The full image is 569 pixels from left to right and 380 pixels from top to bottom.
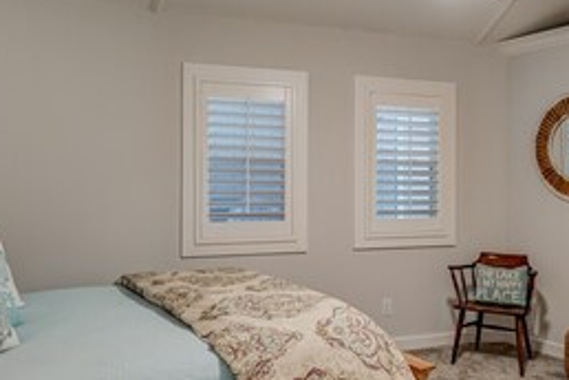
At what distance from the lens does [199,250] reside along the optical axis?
4.12 m

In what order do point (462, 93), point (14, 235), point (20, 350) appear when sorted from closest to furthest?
point (20, 350) < point (14, 235) < point (462, 93)

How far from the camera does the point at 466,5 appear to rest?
4006 mm

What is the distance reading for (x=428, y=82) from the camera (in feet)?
14.7

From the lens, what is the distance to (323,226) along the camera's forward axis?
4.34 metres

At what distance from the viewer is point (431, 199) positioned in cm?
453

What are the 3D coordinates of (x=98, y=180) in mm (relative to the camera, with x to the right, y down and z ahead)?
(-1106, -77, 3956)

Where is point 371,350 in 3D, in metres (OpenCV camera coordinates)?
(0.36, 0.61, 2.25)

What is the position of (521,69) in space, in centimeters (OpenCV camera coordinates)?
(195, -99, 443)

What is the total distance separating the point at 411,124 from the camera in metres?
4.49

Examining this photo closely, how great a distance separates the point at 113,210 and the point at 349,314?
2099 mm

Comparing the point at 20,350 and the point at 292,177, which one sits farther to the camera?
the point at 292,177

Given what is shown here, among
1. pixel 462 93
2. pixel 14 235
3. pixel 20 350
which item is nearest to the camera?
pixel 20 350

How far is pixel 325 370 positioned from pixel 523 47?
3359 millimetres

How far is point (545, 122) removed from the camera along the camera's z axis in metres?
4.17

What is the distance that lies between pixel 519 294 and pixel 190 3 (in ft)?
9.88

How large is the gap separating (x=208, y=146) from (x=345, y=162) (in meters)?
1.00

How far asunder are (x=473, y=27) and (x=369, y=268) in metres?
2.04

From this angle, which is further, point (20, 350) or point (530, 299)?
point (530, 299)

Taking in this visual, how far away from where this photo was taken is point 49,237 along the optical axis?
3.87m

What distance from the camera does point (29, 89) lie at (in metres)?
3.81

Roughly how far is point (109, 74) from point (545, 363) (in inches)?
141
